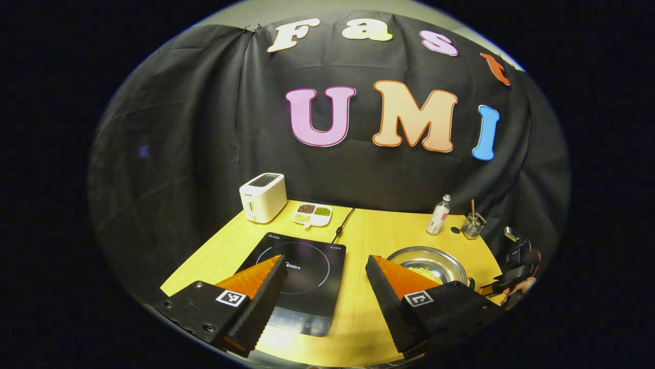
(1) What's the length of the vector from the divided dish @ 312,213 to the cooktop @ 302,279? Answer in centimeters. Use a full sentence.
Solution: A string stretched from the divided dish @ 312,213 to the cooktop @ 302,279 would measure 37.5 centimeters.
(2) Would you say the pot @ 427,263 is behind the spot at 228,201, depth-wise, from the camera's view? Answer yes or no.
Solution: No.
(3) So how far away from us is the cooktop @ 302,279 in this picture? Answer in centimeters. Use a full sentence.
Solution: In this image, the depth of the cooktop @ 302,279 is roughly 35.6 centimeters.
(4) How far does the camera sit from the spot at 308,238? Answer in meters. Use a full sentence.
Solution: The spot at 308,238 lies at roughly 0.573 meters from the camera.
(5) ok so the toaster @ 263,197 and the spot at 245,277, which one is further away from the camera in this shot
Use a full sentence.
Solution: When the toaster @ 263,197 and the spot at 245,277 are compared by camera distance, the farther is the toaster @ 263,197.
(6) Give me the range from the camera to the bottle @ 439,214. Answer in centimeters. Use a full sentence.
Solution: The camera sees the bottle @ 439,214 at a depth of 54.4 centimeters.
